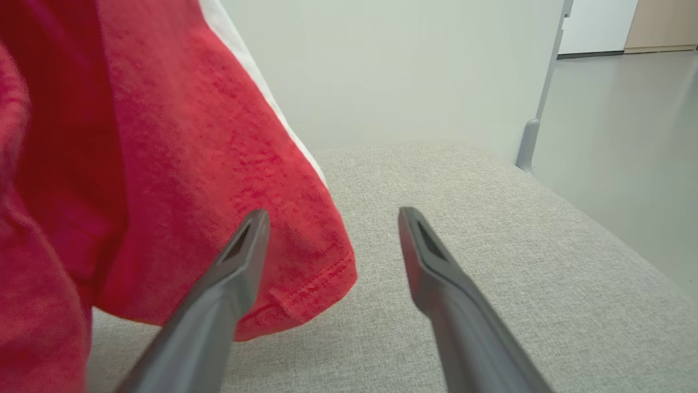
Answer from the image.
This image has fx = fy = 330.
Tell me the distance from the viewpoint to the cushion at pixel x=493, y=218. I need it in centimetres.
33.2 centimetres

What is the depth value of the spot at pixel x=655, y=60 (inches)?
112.4 inches

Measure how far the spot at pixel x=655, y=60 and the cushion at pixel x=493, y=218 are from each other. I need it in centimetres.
370.9 centimetres

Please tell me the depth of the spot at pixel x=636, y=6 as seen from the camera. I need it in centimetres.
276.2 centimetres

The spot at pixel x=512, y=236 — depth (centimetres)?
30.9 centimetres

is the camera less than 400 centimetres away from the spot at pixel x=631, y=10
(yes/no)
yes

